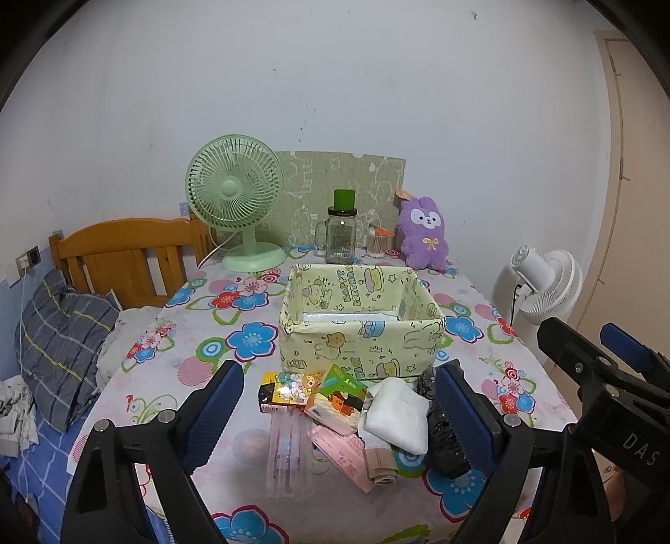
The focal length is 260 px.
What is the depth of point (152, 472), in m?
0.042
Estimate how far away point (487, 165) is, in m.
0.658
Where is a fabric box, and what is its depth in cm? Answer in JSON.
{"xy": [368, 348], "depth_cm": 29.2}
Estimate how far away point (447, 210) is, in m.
0.733
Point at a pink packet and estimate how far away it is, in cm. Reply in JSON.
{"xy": [345, 452], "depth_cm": 22.6}
